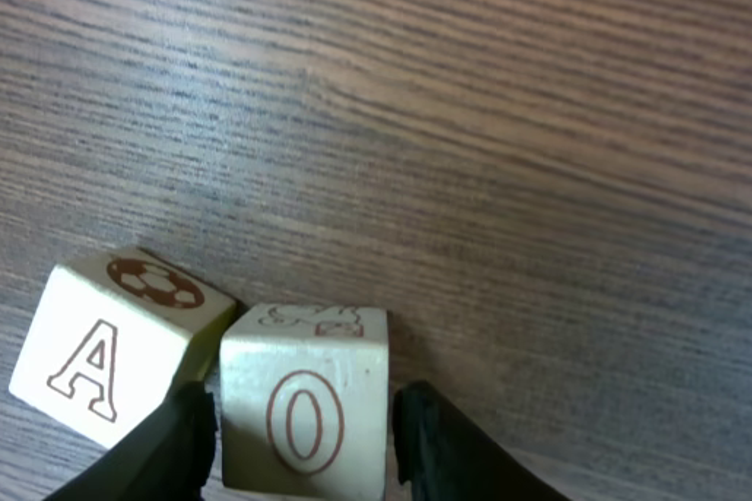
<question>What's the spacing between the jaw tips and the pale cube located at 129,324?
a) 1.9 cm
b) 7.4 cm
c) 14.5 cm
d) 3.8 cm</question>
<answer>d</answer>
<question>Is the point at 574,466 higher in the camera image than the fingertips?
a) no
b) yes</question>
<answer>a</answer>
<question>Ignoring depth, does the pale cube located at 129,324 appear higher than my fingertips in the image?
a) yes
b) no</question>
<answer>a</answer>
